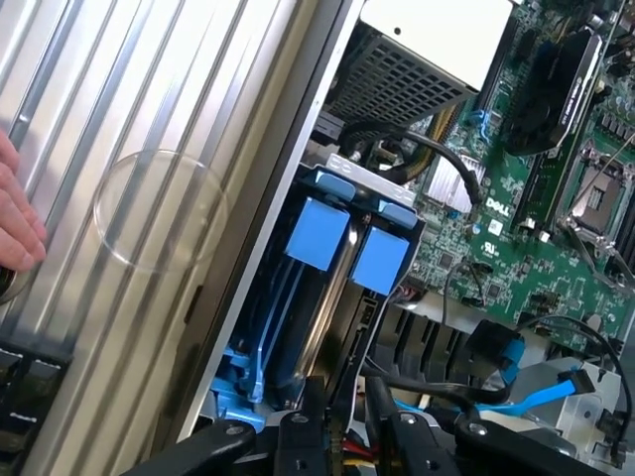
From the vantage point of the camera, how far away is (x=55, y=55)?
0.912 ft

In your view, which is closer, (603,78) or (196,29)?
(196,29)

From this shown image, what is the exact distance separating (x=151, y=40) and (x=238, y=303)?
0.819ft

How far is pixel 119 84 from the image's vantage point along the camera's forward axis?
290mm

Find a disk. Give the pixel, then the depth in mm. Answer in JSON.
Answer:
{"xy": [326, 307], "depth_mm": 179}

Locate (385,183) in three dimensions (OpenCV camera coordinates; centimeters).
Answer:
(3.1, -2.6, 17.4)

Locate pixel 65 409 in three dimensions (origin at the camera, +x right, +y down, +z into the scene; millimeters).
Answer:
(-190, 126, 292)

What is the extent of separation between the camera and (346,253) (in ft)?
0.59

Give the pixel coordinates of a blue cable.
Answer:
(541,396)

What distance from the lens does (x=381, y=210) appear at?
6.72 inches

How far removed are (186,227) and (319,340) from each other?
0.582ft

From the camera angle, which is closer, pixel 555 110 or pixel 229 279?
pixel 229 279

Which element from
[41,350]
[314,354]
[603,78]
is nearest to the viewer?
[314,354]

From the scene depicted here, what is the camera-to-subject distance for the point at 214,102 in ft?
1.01

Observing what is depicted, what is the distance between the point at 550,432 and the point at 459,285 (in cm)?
14.6

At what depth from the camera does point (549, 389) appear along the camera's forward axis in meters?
0.24

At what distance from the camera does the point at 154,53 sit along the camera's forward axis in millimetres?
295

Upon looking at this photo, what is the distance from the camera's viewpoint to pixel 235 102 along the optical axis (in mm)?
314

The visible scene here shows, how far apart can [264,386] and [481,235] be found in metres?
0.25
